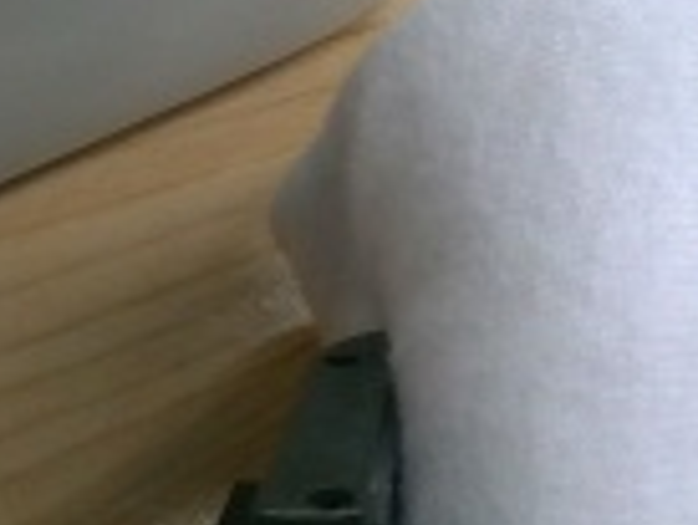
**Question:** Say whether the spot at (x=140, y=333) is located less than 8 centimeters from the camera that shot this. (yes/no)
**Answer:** No.

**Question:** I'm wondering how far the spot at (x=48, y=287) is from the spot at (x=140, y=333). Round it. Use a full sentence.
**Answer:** The distance from the spot at (x=140, y=333) to the spot at (x=48, y=287) is 1 centimeter.

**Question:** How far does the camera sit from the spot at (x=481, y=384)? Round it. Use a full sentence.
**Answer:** The distance between the lens and the spot at (x=481, y=384) is 8 centimeters.

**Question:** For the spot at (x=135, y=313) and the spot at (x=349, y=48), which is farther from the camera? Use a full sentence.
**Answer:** Of the spot at (x=135, y=313) and the spot at (x=349, y=48), the one farther from the camera is the spot at (x=349, y=48).

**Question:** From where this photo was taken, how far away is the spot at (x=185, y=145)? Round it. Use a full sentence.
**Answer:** Looking through the camera, the spot at (x=185, y=145) is about 14 centimeters away.

